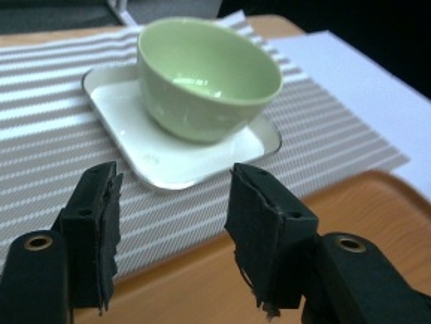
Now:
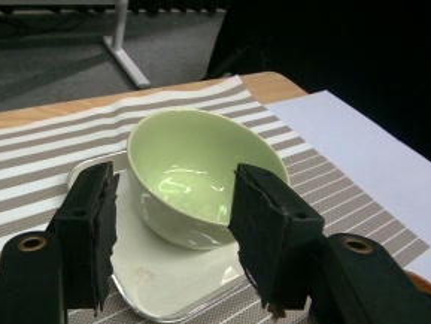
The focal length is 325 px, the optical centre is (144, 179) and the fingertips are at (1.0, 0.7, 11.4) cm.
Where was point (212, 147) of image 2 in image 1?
[215, 58]
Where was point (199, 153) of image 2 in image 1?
[203, 63]
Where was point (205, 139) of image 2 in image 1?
[209, 53]
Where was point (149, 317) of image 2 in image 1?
[157, 188]
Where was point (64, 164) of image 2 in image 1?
[77, 74]
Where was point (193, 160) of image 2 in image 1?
[197, 71]
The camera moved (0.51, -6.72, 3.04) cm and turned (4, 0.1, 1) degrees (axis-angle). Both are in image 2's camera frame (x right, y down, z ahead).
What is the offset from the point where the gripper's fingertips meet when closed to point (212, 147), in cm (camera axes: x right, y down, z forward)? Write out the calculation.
Same point in image 1: (215, 58)
Lens distortion: small
Without the rotation = (215, 58) rotated by (-4, -0.1, -1) degrees = (211, 82)
Parallax in y = 82 − 147 = -65 px
Pixels from centre = 82 − 179 = -97 px
Depth = (focal length × move down − pixels from centre × move ahead) ÷ parallax = (325 × (-6.72) − (-97) × 3.04) ÷ (-65) = (-2184 − (-294.88)) ÷ (-65) = -1889.12 ÷ (-65) = 29.1 cm
Right of the camera = (x − centre x) × depth ÷ focal length = (212 − 144) × 29.1 ÷ 325 = 6.1 cm
Down from the camera = (y − centre y) × depth ÷ focal length = (147 − 179) × 29.1 ÷ 325 = -2.9 cm
From the fingertips = (right, down, depth) − fingertips = (6.1, -2.9, 29.1) − (1.0, 0.7, 11.4) = (5.1, -3.6, 17.7) cm
Would the fingertips close on that exact spot? no
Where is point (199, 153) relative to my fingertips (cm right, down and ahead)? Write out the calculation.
Same point in image 1: (203, 63)
Lens distortion: small
Without the rotation = (203, 63) rotated by (-4, -0.1, -1) degrees = (199, 87)
Parallax in y = 87 − 153 = -66 px
Pixels from centre = 87 − 179 = -92 px
Depth = (focal length × move down − pixels from centre × move ahead) ÷ parallax = (325 × (-6.72) − (-92) × 3.04) ÷ (-66) = (-2184 − (-279.68)) ÷ (-66) = -1904.32 ÷ (-66) = 28.9 cm
Right of the camera = (x − centre x) × depth ÷ focal length = (199 − 144) × 28.9 ÷ 325 = 4.9 cm
Down from the camera = (y − centre y) × depth ÷ focal length = (153 − 179) × 28.9 ÷ 325 = -2.3 cm
From the fingertips = (right, down, depth) − fingertips = (4.9, -2.3, 28.9) − (1.0, 0.7, 11.4) = (3.9, -3.0, 17.5) cm
Would the fingertips close on that exact spot? no
